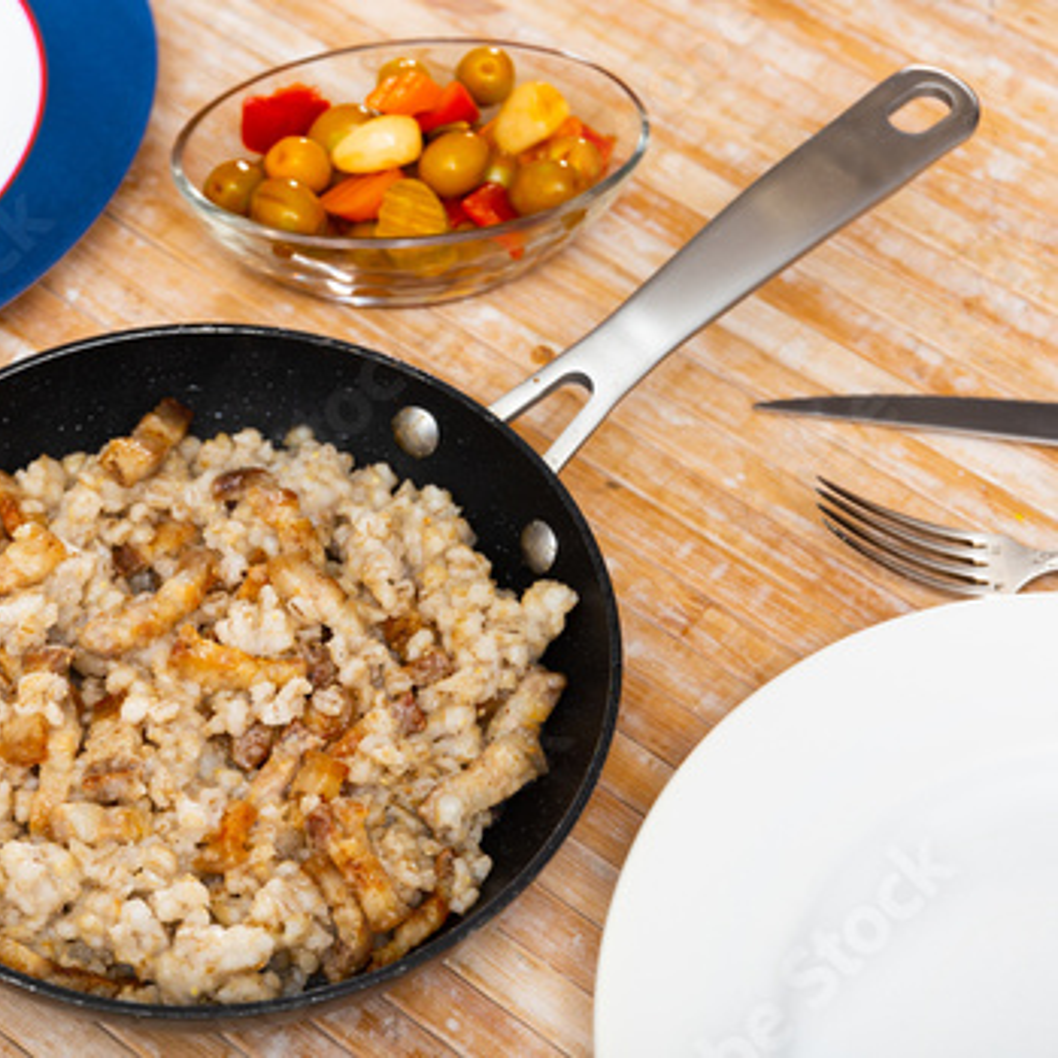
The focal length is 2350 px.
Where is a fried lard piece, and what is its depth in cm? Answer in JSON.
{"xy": [498, 756], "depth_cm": 58.5}
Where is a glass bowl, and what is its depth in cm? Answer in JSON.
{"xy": [416, 253], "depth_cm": 67.3}
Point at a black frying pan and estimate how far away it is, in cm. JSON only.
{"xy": [371, 431], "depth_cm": 65.9}
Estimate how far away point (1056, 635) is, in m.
0.593
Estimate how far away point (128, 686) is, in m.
0.601
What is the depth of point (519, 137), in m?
0.700
